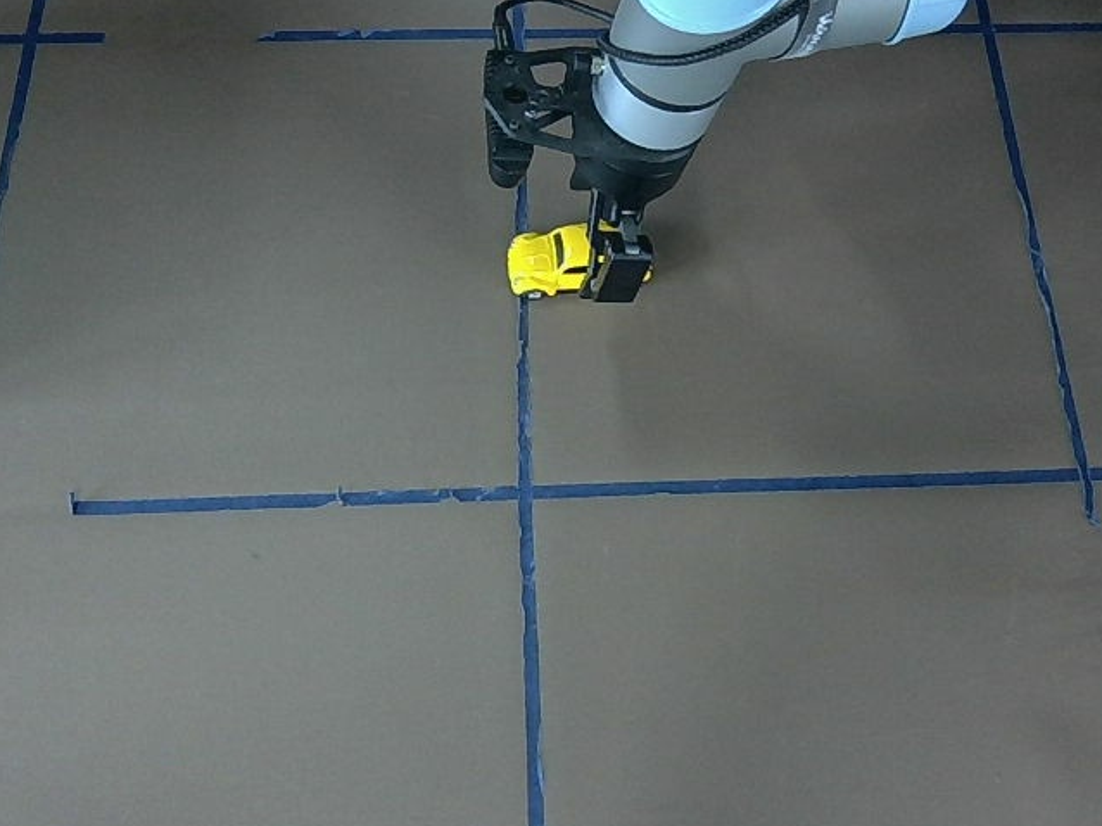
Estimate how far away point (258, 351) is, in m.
0.874
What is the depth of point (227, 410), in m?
0.849
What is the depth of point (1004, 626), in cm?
81.1
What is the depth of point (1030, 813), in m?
0.759
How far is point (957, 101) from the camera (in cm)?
98.7
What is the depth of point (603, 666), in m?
0.786
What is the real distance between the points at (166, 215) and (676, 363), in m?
0.407
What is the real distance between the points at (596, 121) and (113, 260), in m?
0.415
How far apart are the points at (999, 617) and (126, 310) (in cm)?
65.8
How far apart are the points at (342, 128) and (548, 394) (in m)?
0.285
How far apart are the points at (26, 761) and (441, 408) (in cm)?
34.5
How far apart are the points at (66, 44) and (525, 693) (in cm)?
63.9
